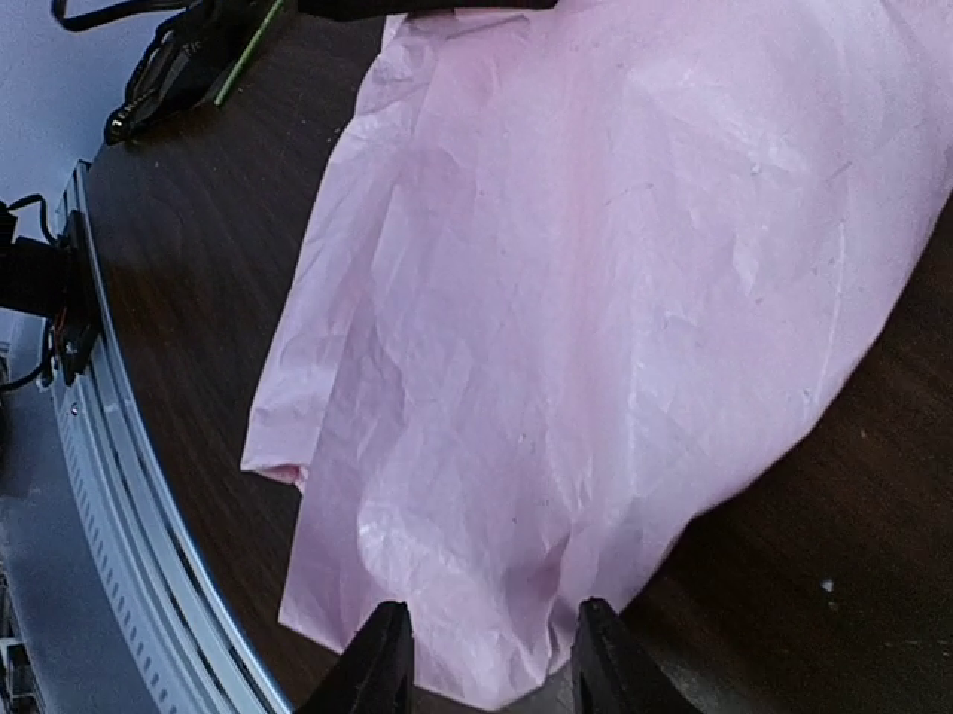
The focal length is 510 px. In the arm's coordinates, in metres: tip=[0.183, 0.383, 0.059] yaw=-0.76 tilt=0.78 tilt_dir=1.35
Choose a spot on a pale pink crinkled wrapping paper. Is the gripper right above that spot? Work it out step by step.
Pale pink crinkled wrapping paper: at (617, 231)
Going straight down, the gripper lands at: (541, 594)
Error right in the image: about 0.027 m
Error up in the image: about 0.086 m
Image right, in the arm's axes = (cos(yaw), sin(yaw)) = (cos(-0.76), sin(-0.76)) = (0.725, -0.689)
Image up, in the arm's axes = (-sin(yaw), cos(yaw)) = (0.689, 0.725)
Move = error right * image right + error up * image up = 0.027 * (0.725, -0.689) + 0.086 * (0.689, 0.725) = (0.079, 0.044) m
New position = tip + move = (0.183, 0.383) + (0.079, 0.044) = (0.262, 0.427) m
Distance to move = sqrt(0.079^2 + 0.044^2) = 0.090 m
Lined up (within 0.02 m)? 0.090 >= 0.02, so no
